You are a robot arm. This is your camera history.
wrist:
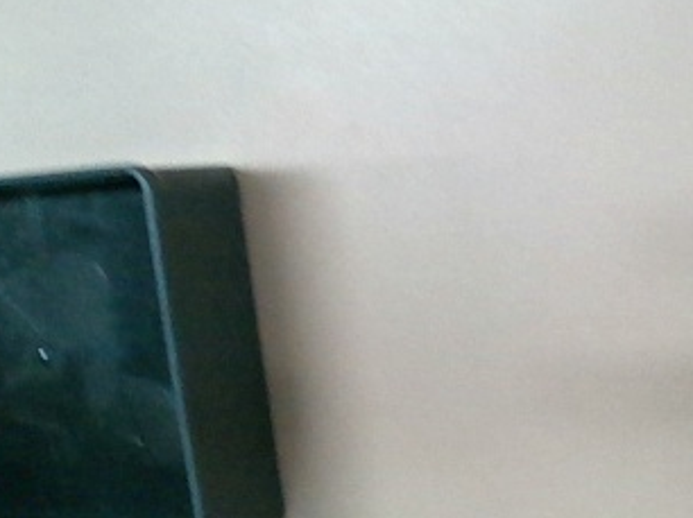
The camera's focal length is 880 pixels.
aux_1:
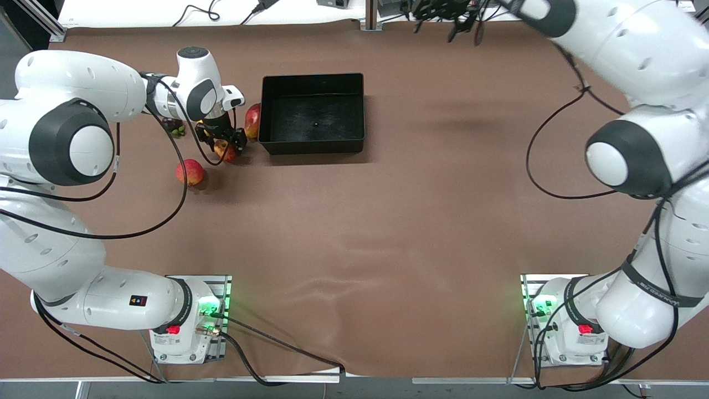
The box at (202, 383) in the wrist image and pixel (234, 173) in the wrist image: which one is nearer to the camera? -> box at (202, 383) in the wrist image
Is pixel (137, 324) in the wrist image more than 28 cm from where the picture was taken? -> yes
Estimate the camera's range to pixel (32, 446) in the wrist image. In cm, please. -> 58.2
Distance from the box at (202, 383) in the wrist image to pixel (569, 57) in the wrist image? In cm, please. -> 24.2
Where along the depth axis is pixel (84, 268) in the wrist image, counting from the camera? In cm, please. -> 54.4
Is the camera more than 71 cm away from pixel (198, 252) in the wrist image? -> no
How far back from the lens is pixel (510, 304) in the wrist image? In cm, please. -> 46.4
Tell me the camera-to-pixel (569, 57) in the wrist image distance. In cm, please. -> 42.8
